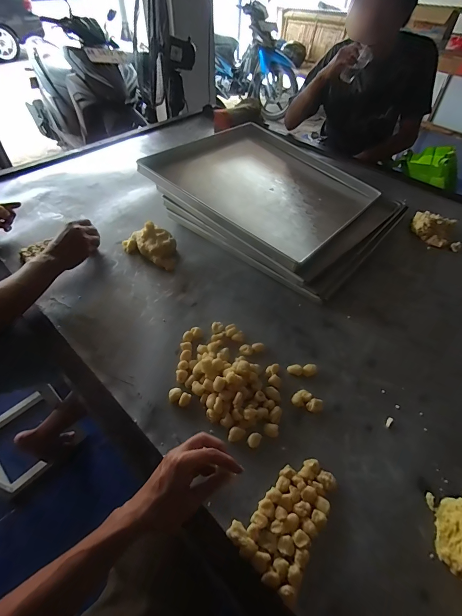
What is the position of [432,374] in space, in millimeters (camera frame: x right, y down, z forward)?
(373, 123, 588)

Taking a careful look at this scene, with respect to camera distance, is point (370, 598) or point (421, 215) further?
point (421, 215)

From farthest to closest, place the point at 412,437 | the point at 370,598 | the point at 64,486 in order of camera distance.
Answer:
the point at 64,486 → the point at 412,437 → the point at 370,598

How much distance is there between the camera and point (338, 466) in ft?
1.560

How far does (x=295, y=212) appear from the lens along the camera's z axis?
817mm

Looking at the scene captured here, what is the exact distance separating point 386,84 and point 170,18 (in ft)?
3.588

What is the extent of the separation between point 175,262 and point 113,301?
0.171 metres

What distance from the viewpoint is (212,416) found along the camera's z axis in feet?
1.687

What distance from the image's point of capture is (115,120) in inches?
82.77

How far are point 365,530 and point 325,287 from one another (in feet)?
1.436

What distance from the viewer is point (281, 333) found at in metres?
0.649

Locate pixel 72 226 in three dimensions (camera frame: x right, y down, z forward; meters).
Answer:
(-0.349, -0.179, 0.698)

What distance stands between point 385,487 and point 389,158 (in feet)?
4.229

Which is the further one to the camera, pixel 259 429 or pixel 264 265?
pixel 264 265

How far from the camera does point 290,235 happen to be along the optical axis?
2.480 ft

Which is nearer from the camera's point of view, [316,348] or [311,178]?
[316,348]

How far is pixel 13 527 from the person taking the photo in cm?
102.2

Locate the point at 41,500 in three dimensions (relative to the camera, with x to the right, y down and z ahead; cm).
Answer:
(-63.6, 64.7, 106.3)

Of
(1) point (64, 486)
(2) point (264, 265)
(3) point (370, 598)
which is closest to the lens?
(3) point (370, 598)

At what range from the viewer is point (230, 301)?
695 mm

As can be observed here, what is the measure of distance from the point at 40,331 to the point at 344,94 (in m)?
1.315

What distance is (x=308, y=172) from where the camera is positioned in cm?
99.8

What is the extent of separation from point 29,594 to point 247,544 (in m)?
0.236
